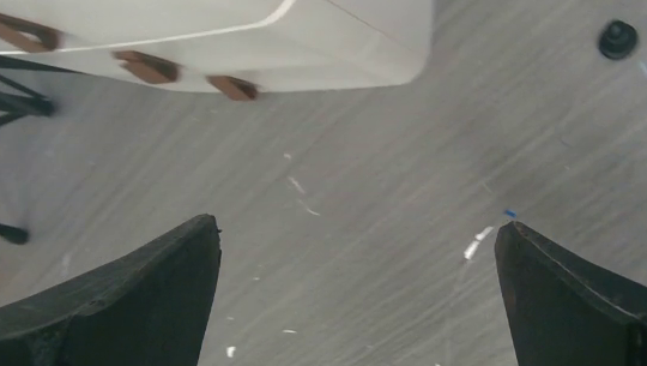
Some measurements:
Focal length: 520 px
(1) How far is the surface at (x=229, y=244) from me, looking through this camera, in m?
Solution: 0.447
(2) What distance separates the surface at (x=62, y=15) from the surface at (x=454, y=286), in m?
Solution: 0.268
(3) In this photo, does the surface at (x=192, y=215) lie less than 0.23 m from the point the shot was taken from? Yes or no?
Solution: No
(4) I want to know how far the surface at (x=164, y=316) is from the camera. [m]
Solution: 0.112
